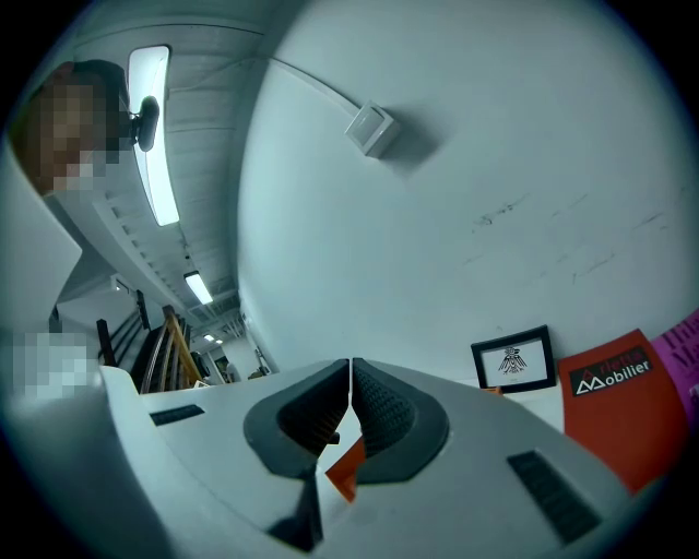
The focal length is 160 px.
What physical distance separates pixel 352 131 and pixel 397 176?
0.132 metres

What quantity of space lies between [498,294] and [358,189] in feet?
1.197

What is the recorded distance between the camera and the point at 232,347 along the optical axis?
13.360ft

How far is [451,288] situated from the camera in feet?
0.964

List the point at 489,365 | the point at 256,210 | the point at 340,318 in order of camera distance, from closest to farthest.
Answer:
the point at 489,365 < the point at 340,318 < the point at 256,210

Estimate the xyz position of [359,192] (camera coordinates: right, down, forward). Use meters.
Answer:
(0.026, -0.206, 0.367)

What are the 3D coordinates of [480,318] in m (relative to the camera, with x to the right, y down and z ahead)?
(0.254, 0.076, 0.266)

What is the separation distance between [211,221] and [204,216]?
11.6cm

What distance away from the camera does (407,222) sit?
0.314 metres

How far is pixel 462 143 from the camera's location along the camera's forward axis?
192 millimetres

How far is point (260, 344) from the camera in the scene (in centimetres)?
279.4

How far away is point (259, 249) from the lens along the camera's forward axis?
3.417 ft

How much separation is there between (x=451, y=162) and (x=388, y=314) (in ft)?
1.222

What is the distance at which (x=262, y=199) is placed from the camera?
76.4cm

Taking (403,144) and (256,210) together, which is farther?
(256,210)

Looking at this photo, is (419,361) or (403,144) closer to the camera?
(403,144)

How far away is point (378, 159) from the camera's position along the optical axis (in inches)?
11.98

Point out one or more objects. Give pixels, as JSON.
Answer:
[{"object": "box", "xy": [347, 475]}]
